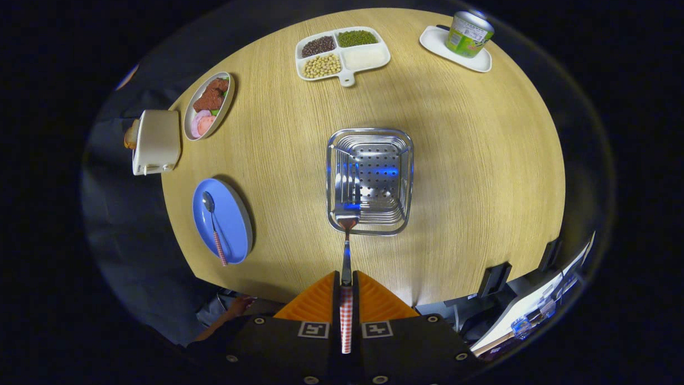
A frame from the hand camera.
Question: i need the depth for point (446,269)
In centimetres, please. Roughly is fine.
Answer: 25

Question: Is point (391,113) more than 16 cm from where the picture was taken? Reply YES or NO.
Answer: YES

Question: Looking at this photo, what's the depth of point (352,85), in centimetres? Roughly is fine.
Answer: 24

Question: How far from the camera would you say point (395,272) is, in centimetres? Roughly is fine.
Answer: 27

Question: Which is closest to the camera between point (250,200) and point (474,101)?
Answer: point (474,101)

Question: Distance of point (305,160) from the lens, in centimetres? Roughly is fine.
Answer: 28

